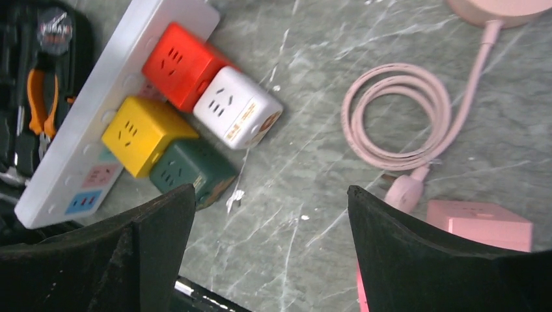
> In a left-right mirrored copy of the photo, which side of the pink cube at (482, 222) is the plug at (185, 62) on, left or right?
right
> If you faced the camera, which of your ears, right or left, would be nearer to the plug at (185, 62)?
right
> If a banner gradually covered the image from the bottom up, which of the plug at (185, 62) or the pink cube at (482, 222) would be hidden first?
the pink cube
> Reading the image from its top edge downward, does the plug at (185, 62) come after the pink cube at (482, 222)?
no
